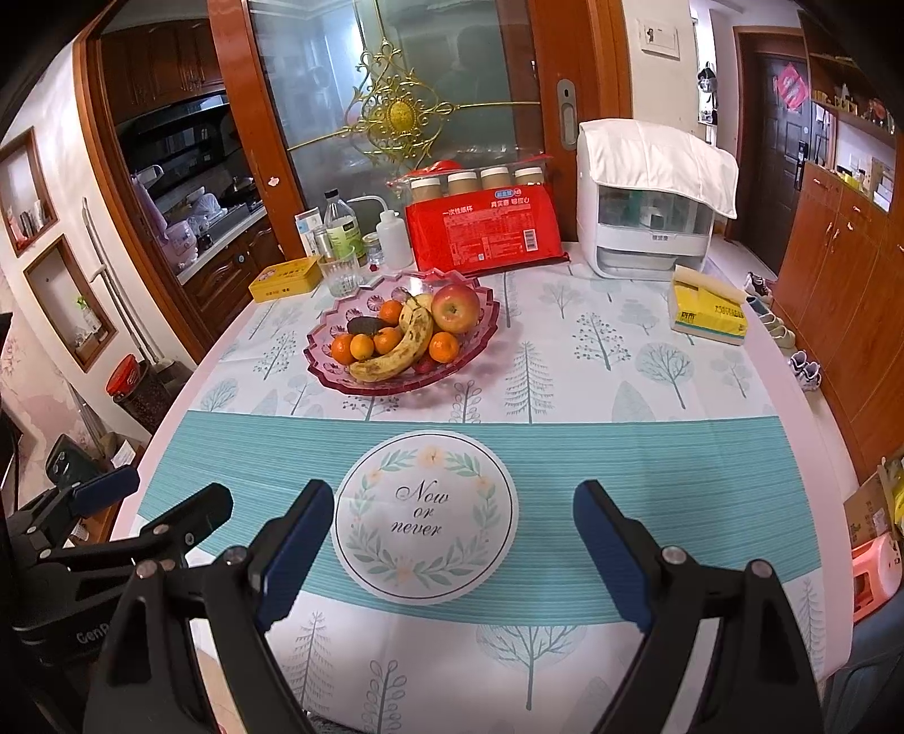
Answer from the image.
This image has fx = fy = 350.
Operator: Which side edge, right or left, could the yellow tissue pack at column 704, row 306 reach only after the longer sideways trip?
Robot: Left
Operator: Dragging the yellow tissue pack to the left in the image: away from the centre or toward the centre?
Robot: Toward the centre
